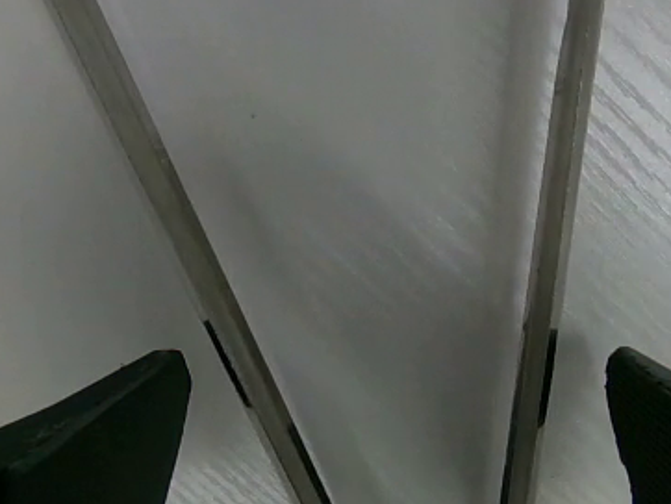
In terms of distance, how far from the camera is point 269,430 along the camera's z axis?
15.3 cm

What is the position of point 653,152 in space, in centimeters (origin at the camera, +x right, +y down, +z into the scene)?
(6.4, -2.0, 14.2)

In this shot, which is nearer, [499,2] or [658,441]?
[658,441]

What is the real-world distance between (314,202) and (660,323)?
7.6 cm

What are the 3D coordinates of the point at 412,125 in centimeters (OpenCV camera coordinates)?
(1.5, -2.5, 14.3)

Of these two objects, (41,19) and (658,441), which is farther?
(41,19)

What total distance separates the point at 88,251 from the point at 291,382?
0.049m

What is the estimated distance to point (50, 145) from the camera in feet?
0.485

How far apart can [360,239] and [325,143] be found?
20 millimetres

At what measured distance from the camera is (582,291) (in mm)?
146

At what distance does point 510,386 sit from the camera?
0.150m

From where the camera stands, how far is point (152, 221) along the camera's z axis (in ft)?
0.488

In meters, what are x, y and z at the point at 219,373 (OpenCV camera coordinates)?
(-0.024, 0.025, 0.152)

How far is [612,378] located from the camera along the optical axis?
14.3cm

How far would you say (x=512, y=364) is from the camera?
0.149 m

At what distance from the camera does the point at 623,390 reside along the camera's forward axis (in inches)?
5.32

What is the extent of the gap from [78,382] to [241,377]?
0.112 ft

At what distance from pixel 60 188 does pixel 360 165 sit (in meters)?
0.060

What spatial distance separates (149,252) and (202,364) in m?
0.025

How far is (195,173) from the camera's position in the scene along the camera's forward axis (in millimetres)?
147

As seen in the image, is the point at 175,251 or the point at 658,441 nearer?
the point at 658,441
